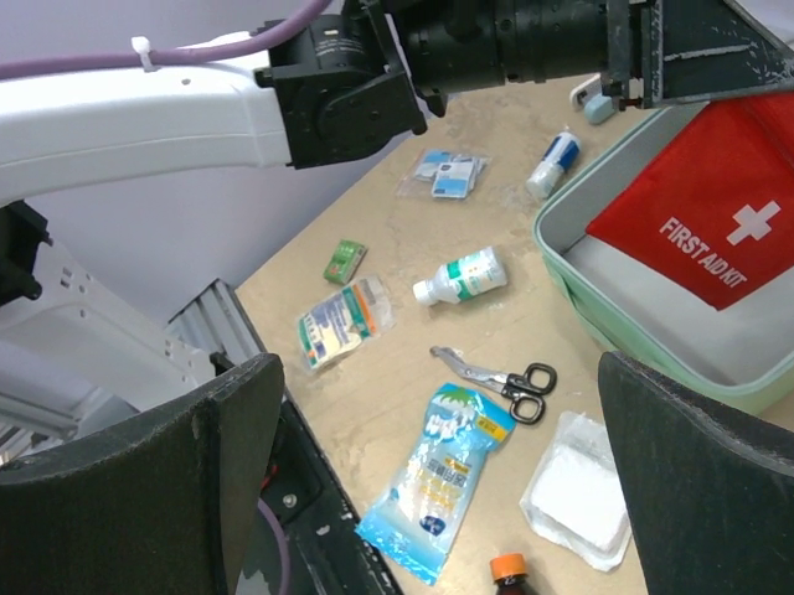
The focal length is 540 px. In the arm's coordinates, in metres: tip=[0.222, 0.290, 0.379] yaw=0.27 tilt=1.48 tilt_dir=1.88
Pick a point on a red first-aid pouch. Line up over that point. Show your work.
Red first-aid pouch: pixel (751, 191)
Spot straight below the gripper: (619, 553)
Gap right in the picture ~ 0.137 m
Gap up in the picture ~ 0.177 m
Picture right, in the arm's axes = (cos(yaw), sin(yaw)) = (cos(0.27), sin(0.27)) = (0.964, 0.267)
Picture up, in the arm's axes = (-sin(yaw), cos(yaw)) = (-0.267, 0.964)
Move = gap right * picture right + gap up * picture up = 0.137 * (0.964, 0.267) + 0.177 * (-0.267, 0.964) = (0.085, 0.207) m
New position = tip + move = (0.222, 0.290) + (0.085, 0.207) = (0.307, 0.497) m
Length of the move = sqrt(0.085**2 + 0.207**2) = 0.224 m
Lined up before the move (within 0.02 m)? 0.224 >= 0.02, so no
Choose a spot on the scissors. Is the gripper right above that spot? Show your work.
Scissors: pixel (517, 387)
Spot straight below the gripper: (619, 553)
Gap right in the picture ~ -0.070 m
Gap up in the picture ~ 0.154 m
Picture right, in the arm's axes = (cos(yaw), sin(yaw)) = (cos(0.27), sin(0.27)) = (0.964, 0.267)
Picture up, in the arm's axes = (-sin(yaw), cos(yaw)) = (-0.267, 0.964)
Move = gap right * picture right + gap up * picture up = -0.070 * (0.964, 0.267) + 0.154 * (-0.267, 0.964) = (-0.109, 0.130) m
New position = tip + move = (0.222, 0.290) + (-0.109, 0.130) = (0.113, 0.420) m
Length of the move = sqrt((-0.109)**2 + 0.130**2) = 0.170 m
Lined up (within 0.02 m)? 0.170 >= 0.02, so no
